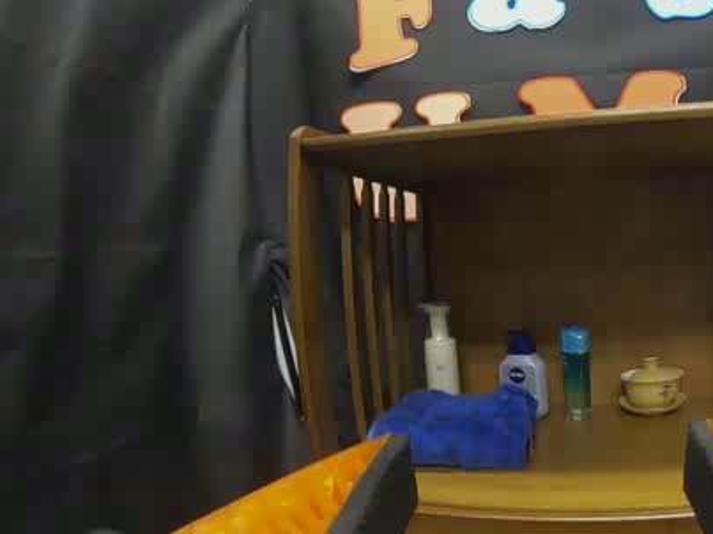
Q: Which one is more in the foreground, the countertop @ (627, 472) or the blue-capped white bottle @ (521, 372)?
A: the countertop
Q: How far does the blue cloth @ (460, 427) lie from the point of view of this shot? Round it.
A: about 25 inches
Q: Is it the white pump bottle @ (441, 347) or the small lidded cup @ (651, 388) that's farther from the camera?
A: the white pump bottle
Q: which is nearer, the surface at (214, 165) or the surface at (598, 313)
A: the surface at (598, 313)
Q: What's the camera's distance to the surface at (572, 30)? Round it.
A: about 48 inches
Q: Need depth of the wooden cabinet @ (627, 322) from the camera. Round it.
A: about 31 inches
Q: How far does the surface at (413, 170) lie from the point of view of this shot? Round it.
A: about 27 inches
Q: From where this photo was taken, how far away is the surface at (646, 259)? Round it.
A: about 30 inches
